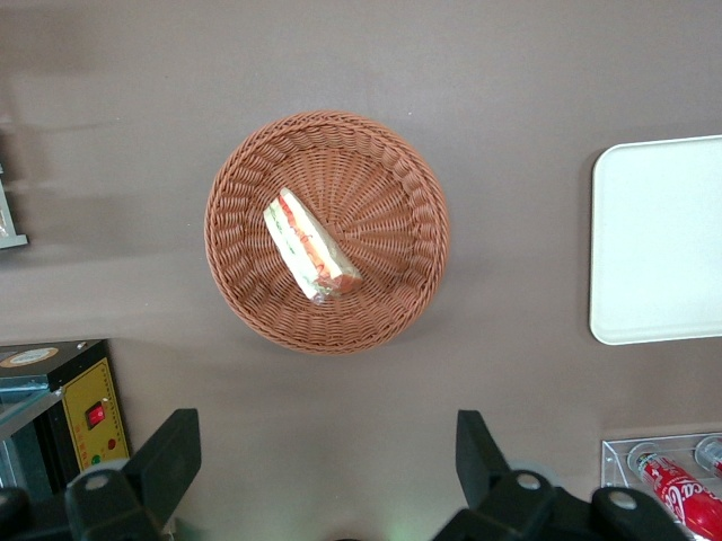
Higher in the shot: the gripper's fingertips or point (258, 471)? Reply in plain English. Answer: In the shot, the gripper's fingertips appear higher than point (258, 471).
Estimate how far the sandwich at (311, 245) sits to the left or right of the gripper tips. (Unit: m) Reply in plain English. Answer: Compared with the fingertips, the sandwich at (311, 245) sits off to the side by 0.043m left.
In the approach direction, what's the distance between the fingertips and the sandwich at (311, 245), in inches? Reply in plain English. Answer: Along the tool axis, the sandwich at (311, 245) sits beyond the tool tip by 13.0in.
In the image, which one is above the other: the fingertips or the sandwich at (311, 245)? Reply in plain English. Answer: The sandwich at (311, 245) appears above the fingertips in the image.
